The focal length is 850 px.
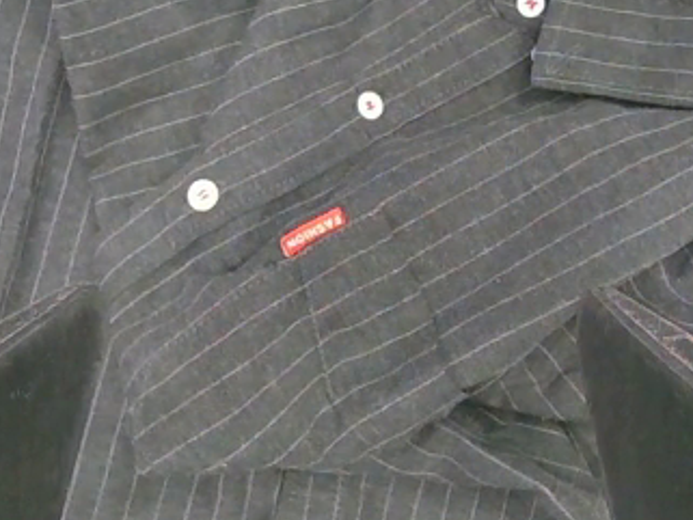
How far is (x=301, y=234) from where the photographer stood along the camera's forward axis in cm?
29.8

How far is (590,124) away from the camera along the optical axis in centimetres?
32.2

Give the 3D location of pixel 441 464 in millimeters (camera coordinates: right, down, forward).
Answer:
(36, 78, 327)

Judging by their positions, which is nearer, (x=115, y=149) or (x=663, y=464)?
(x=663, y=464)

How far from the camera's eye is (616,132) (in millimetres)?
318

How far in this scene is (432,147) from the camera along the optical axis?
0.32 meters

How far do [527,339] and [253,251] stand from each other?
103 millimetres

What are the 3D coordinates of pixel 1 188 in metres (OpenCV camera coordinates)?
(-0.138, -0.029, 0.340)

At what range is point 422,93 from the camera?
0.35m

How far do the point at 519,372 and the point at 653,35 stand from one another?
150mm

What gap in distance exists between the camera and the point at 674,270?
0.970 feet

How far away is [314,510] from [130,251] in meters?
0.12

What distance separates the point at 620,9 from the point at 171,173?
7.79 inches

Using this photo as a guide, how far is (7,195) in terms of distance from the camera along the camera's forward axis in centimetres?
34.0

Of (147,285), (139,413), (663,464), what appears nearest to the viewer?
(663,464)

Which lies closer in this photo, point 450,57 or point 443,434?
point 443,434

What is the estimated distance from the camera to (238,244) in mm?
313

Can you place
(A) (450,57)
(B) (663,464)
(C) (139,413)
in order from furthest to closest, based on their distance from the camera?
(A) (450,57) → (C) (139,413) → (B) (663,464)

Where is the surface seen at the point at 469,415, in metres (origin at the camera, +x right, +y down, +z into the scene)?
(0.048, 0.060, 0.334)

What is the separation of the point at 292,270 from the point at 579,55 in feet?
0.50

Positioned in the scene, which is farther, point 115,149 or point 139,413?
point 115,149

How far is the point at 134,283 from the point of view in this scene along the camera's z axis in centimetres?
32.6

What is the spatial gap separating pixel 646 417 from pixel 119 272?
250mm
